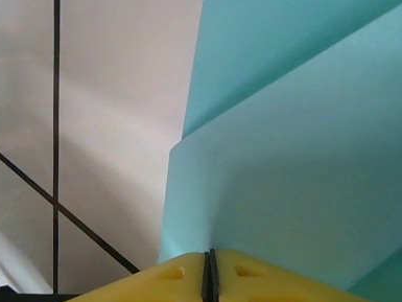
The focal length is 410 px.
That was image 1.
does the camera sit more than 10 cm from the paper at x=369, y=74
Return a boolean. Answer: false
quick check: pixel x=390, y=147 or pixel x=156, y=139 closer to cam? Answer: pixel x=390, y=147
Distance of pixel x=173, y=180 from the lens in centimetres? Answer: 10.2 cm
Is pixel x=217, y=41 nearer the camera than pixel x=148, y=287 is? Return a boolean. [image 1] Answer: false
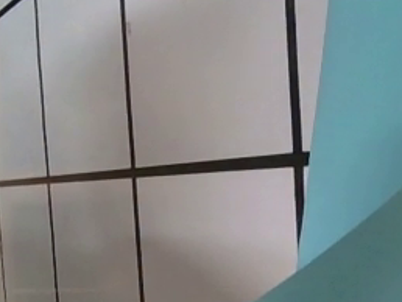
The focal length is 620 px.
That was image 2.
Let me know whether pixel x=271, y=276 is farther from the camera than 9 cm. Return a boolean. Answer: true
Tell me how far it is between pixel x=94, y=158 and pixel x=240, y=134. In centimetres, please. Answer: 11.1 cm
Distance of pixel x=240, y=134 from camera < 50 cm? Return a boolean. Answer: true
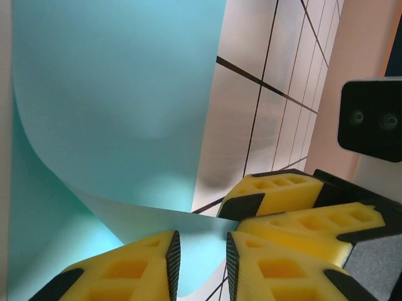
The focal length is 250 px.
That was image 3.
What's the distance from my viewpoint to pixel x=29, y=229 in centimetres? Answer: 7.8 cm
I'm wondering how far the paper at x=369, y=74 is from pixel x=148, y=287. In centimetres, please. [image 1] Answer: 5.4 cm
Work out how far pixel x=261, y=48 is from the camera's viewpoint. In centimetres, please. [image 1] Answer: 8.7 cm
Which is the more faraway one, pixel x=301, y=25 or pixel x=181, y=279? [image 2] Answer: pixel x=181, y=279
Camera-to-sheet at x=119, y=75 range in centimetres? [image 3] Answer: 9.3 cm
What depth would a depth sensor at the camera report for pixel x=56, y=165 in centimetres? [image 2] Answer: 32.3 cm
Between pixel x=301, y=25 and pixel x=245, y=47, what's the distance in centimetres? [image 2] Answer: 2.5 cm
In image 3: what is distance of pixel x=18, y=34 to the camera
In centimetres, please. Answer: 6.4 cm
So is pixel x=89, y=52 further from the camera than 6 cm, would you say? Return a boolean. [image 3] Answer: true
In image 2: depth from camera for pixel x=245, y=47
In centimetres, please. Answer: 18.6 cm
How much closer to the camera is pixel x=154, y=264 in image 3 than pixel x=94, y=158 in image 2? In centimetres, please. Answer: 21.6 cm
